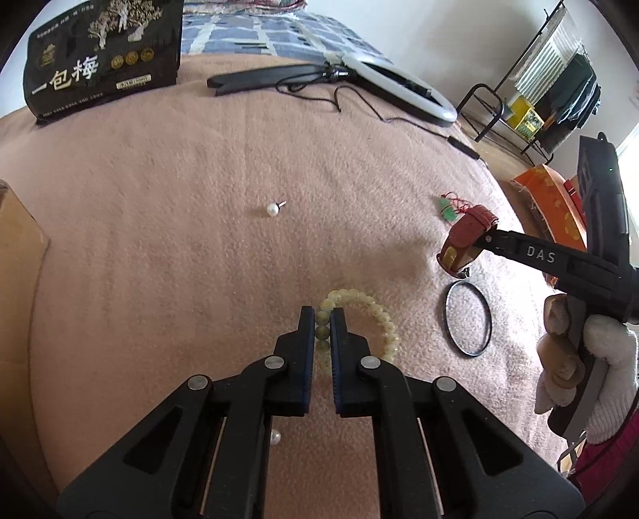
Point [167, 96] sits 19.8 centimeters from the camera.
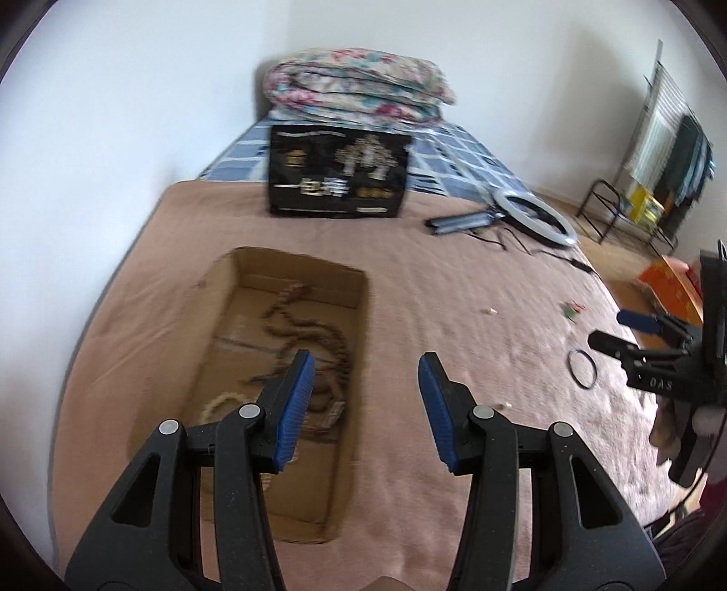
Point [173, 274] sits 32.4 centimeters from the camera.
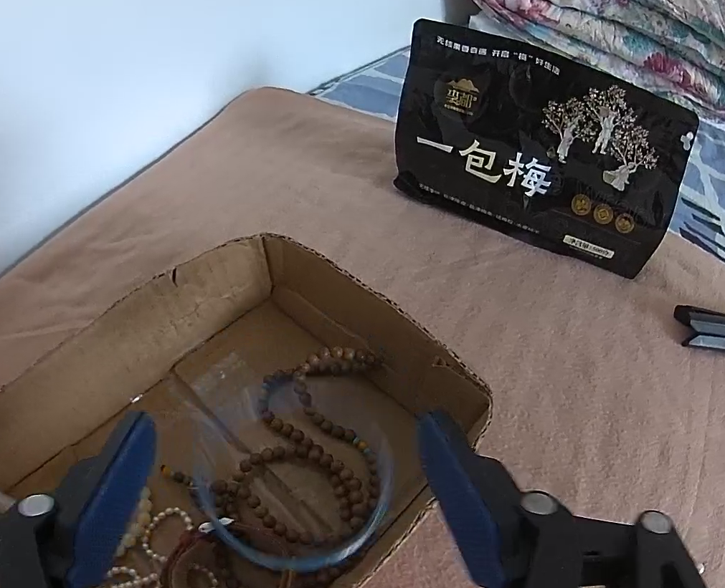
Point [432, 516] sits 20.5 centimeters from the camera.
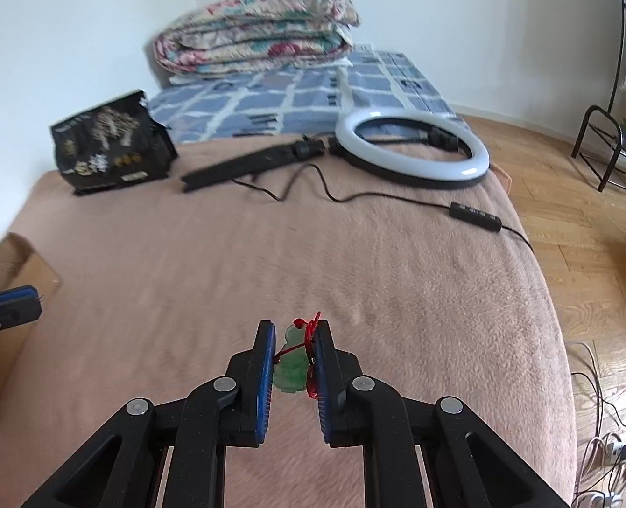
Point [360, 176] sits 36.9 centimeters from the camera.
